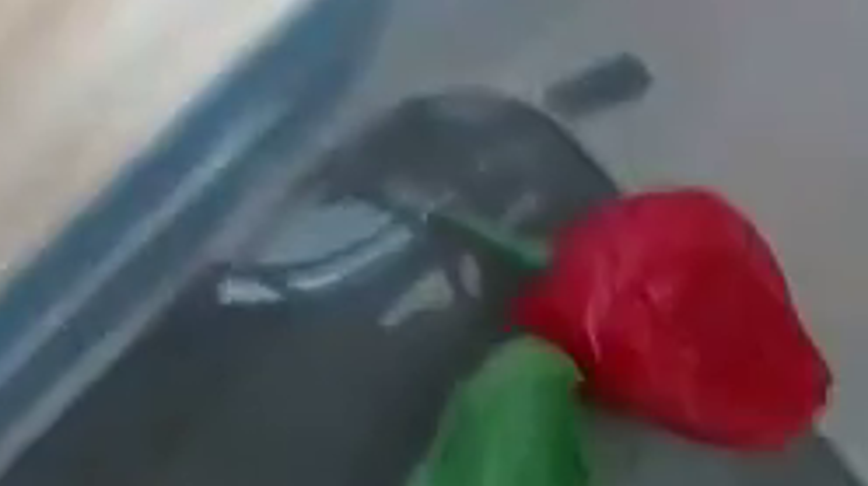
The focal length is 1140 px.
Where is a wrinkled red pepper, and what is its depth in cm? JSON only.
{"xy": [659, 302], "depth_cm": 13.0}
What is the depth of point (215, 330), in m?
0.141
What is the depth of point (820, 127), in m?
0.157
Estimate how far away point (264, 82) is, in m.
0.139
